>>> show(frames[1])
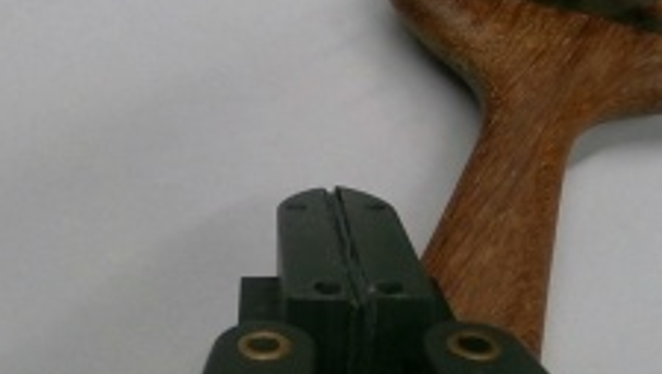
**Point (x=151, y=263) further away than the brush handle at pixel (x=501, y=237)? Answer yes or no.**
Yes

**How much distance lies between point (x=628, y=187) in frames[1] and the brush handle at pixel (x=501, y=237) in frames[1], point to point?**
Around 5.1 cm

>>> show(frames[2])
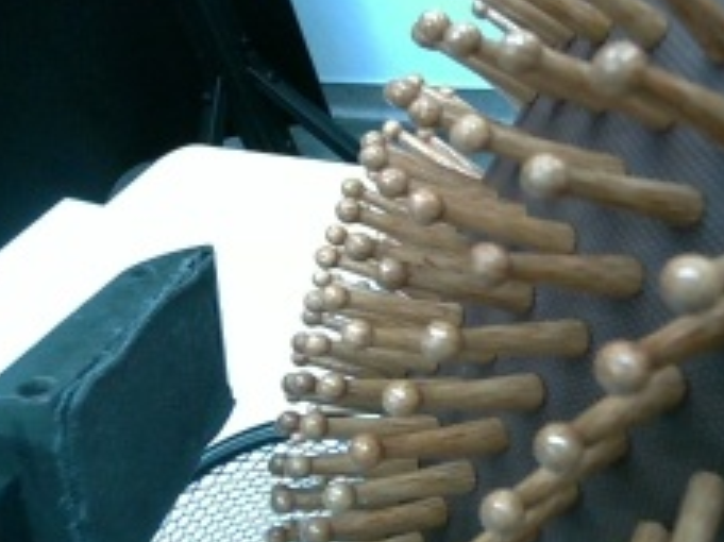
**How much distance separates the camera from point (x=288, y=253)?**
Around 38.0 cm

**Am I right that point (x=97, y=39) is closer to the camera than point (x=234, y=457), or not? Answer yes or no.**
No

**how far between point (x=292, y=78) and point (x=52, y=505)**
Around 149.9 cm

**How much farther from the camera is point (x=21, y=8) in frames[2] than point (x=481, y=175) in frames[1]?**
115.4 cm

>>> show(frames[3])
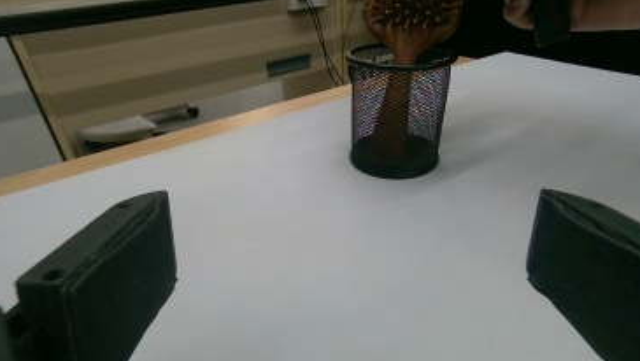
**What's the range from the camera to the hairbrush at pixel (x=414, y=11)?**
Around 31.3 cm

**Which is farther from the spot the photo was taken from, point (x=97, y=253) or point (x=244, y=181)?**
Point (x=244, y=181)

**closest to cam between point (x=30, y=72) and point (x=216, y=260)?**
Point (x=216, y=260)

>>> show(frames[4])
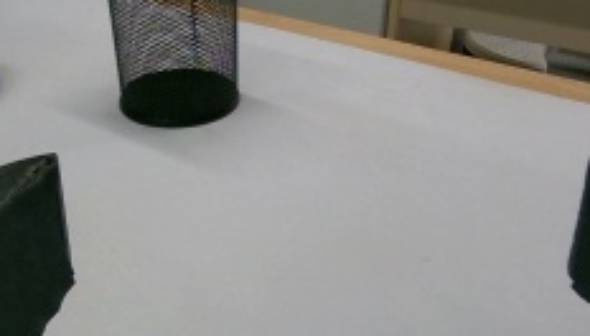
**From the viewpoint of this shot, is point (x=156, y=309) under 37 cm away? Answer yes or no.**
Yes

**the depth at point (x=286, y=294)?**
Around 23.2 cm

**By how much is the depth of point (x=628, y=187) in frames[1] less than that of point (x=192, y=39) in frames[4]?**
18.4 cm

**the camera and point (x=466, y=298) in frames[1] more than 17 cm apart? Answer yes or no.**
No

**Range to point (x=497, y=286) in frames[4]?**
Around 24.0 cm

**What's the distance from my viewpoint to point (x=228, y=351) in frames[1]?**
Around 6.9 cm

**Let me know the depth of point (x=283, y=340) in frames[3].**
Around 19.9 cm

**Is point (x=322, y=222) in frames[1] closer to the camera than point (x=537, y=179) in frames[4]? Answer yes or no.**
Yes

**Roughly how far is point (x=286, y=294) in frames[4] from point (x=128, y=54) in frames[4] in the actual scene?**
Around 18.6 cm

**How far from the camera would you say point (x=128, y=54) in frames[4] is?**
Around 33.3 cm

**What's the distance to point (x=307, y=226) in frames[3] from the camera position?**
Around 28.0 cm

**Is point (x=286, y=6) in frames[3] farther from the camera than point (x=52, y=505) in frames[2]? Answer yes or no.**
Yes

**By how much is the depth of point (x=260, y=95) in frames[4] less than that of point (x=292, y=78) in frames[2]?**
110.6 cm

